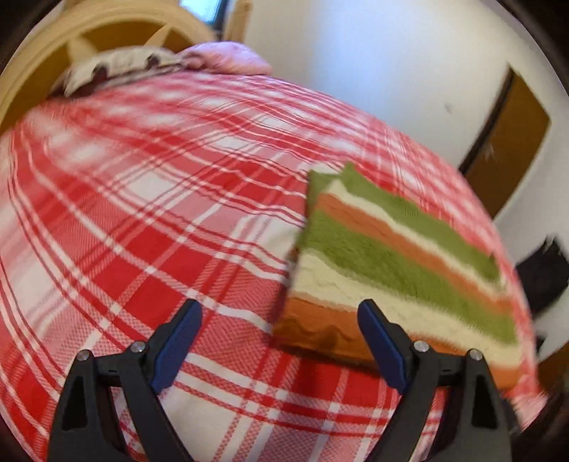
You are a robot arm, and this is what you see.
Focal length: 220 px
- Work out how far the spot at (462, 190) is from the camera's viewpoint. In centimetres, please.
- 58.6 centimetres.
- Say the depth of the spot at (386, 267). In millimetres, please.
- 187 millimetres.
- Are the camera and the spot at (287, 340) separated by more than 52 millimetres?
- Yep.
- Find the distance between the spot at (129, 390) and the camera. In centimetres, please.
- 4.6 centimetres.
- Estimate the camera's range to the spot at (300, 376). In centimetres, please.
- 12.4 centimetres.
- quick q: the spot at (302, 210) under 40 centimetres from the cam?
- Yep.
